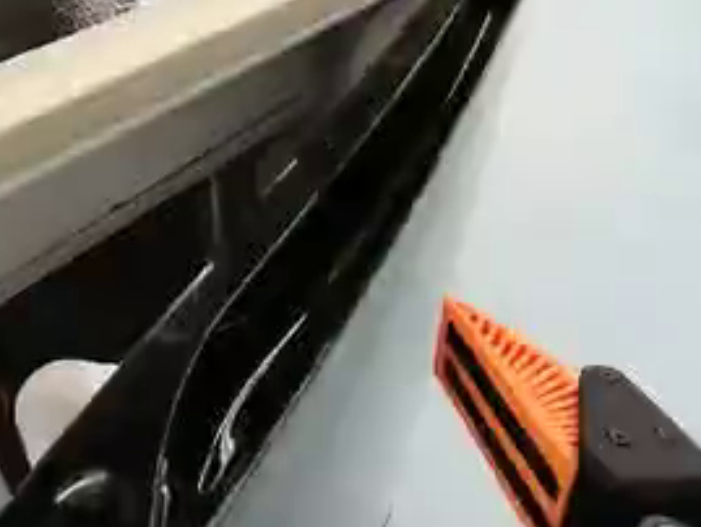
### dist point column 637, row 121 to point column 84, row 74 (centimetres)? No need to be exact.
approximately 176 centimetres

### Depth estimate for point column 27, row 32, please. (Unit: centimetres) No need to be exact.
approximately 25 centimetres

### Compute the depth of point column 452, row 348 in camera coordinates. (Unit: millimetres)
approximately 188 millimetres

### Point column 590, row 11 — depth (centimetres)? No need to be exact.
approximately 229 centimetres

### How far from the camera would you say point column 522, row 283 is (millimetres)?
approximately 1285 millimetres

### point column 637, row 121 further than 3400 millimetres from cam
no

